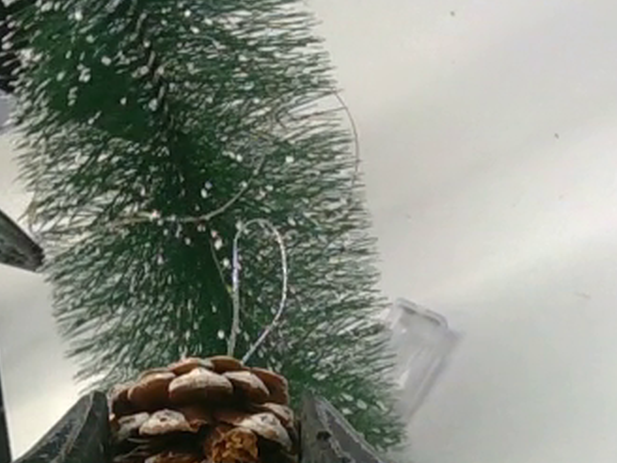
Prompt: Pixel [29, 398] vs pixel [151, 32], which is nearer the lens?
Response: pixel [151, 32]

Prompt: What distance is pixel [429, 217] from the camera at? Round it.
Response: approx. 0.50 meters

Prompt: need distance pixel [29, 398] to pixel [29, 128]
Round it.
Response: approx. 0.38 meters

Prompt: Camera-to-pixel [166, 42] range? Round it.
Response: approx. 0.18 meters

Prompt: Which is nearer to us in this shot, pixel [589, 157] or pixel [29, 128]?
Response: pixel [29, 128]

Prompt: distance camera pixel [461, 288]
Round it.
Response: approx. 0.47 meters

